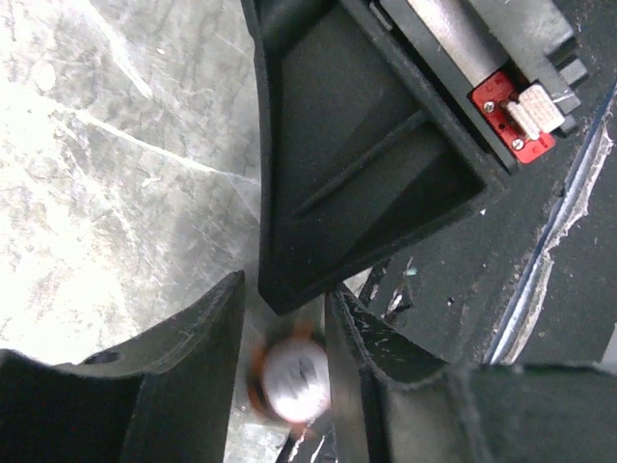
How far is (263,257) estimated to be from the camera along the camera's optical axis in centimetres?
12.7

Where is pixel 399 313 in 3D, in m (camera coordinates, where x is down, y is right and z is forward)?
(0.033, 0.037, 0.169)

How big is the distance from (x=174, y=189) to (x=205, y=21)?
0.201 feet

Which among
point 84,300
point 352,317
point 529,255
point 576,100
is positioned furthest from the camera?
point 529,255

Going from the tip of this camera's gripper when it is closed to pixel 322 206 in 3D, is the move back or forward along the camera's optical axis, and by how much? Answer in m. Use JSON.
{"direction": "back", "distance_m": 0.034}

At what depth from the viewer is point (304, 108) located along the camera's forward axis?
0.11 meters

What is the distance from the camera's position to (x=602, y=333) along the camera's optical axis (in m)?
0.19

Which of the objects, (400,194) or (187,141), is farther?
(187,141)

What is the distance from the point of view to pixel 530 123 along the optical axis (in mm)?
80

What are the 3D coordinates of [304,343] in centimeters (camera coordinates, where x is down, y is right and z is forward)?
(4.3, -0.2, 16.0)

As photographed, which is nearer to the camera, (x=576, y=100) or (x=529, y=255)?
(x=576, y=100)

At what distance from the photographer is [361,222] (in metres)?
0.11

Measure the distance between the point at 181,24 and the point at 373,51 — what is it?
0.276ft

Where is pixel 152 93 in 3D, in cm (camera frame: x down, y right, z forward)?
(-4.8, -5.5, 14.4)

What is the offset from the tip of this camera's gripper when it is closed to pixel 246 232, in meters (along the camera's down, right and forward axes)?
(-0.018, -0.014, 0.005)

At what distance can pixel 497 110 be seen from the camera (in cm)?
8.5

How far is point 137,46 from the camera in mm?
143

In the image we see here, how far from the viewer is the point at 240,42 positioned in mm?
152

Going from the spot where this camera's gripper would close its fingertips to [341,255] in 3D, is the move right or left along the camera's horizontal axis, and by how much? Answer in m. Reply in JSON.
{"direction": "right", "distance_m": 0.018}

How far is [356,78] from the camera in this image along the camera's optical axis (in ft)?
0.33

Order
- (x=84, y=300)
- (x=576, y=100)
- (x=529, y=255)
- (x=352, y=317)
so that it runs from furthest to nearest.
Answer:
(x=529, y=255) > (x=84, y=300) > (x=352, y=317) > (x=576, y=100)

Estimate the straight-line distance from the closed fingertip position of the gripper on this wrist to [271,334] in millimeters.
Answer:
22

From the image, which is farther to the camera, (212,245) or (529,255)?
(529,255)

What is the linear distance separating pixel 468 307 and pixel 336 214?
9.4 cm

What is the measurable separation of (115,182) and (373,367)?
0.11m

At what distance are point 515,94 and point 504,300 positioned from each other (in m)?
0.12

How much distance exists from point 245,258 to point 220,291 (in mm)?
33
